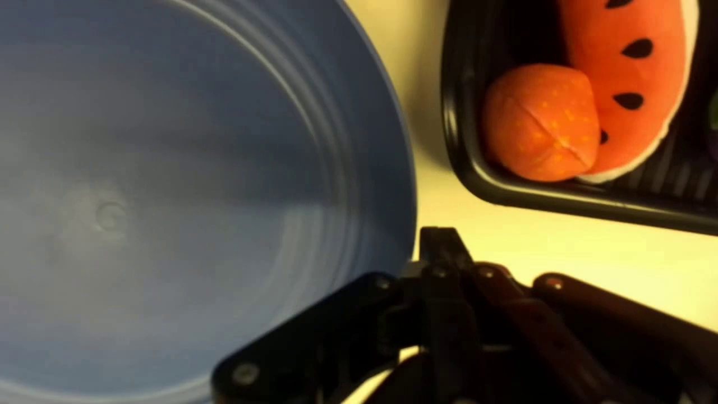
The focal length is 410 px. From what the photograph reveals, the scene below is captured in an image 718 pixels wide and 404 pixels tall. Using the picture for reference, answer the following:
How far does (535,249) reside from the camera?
236 mm

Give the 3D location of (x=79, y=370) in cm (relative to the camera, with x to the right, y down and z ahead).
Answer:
(-13.1, 7.7, 19.1)

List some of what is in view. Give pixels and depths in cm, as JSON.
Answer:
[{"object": "small orange-red toy", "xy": [538, 123], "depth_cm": 16.2}, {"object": "black tray", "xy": [589, 205], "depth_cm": 20.6}, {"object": "watermelon toy", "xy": [633, 72], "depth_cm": 17.1}]

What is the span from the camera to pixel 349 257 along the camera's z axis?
0.641 feet

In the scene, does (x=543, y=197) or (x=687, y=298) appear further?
(x=687, y=298)

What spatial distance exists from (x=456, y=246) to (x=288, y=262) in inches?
3.47

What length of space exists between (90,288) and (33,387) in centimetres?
5.3

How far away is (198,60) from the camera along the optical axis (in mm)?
169

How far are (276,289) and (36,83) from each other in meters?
0.129

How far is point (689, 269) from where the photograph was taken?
26.9cm

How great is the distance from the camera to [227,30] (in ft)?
0.546

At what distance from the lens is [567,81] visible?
17.0 centimetres

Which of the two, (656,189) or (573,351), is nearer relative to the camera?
(573,351)

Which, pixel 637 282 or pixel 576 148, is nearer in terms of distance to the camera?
pixel 576 148

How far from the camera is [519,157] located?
0.171 metres

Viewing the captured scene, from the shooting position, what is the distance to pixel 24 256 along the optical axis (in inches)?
6.90

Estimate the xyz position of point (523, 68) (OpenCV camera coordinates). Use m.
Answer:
(0.070, -0.058, 0.177)

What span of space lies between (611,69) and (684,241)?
0.155 metres
